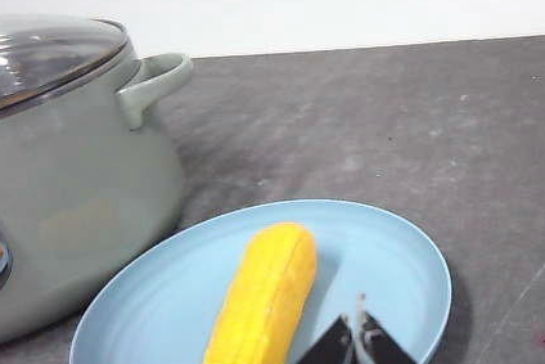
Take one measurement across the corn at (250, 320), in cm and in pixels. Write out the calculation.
Actual span ≈ 3.8 cm
Edges: (221, 310), (292, 336)
Span in the image = sqrt((292 - 221)^2 + (336 - 310)^2) = 76 px
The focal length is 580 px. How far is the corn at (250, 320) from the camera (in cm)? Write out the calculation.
Distance from the camera = focal length * actual span / span in the image = 580 * 3.8 / 76 = 29.0 cm
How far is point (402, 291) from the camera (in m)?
0.336
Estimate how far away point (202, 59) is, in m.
0.857
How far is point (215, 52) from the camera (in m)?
0.852
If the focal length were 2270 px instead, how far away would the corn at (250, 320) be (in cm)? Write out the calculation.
Distance from the camera = focal length * actual span / span in the image = 2270 * 3.8 / 76 = 113.5 cm
